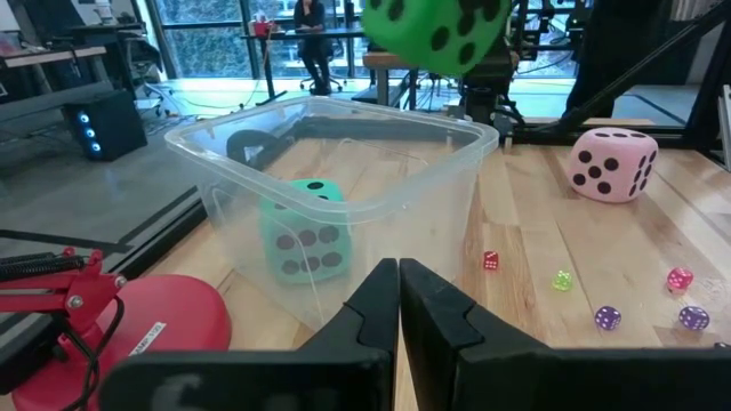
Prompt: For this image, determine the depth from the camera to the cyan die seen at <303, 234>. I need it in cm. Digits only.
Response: 25.2

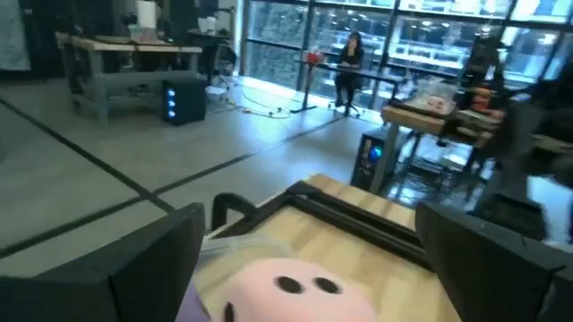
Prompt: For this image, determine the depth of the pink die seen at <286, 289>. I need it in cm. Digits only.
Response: 16.0

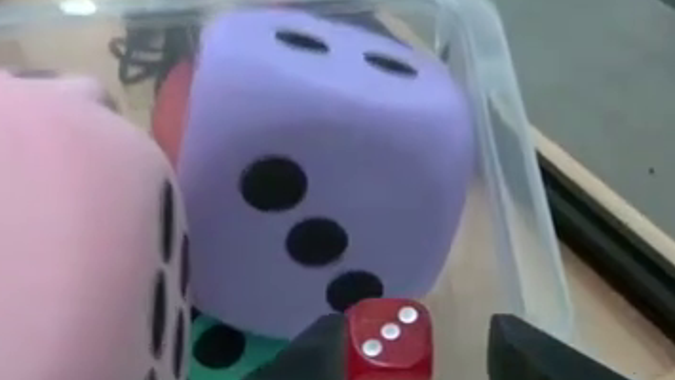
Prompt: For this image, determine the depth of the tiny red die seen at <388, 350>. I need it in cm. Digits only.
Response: 10.9

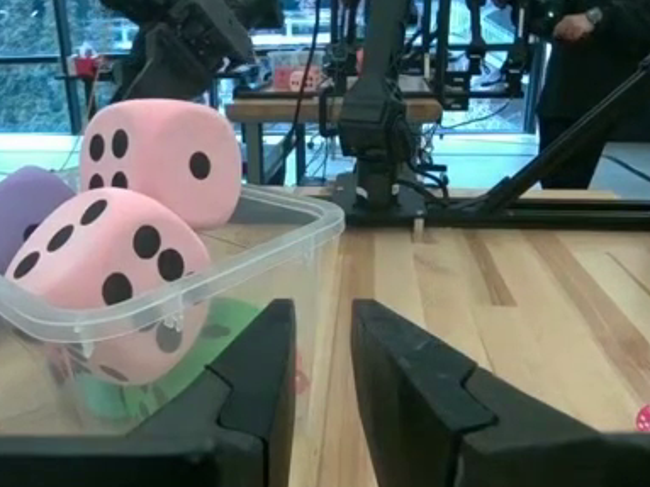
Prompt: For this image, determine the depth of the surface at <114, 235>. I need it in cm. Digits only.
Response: 25.3

